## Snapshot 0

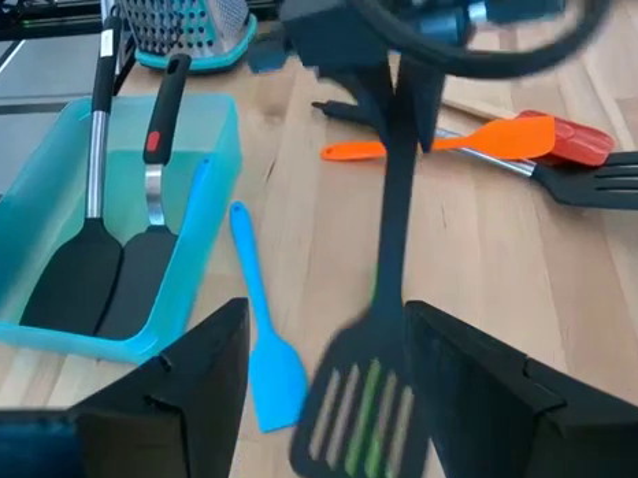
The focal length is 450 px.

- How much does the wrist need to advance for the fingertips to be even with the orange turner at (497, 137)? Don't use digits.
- Thirty-one centimetres.
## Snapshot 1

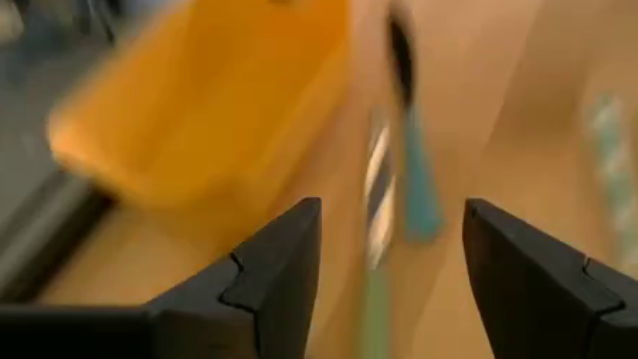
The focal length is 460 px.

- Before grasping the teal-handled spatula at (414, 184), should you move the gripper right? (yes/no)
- Yes.
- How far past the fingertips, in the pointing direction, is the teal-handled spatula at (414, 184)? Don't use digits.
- Eighteen centimetres.
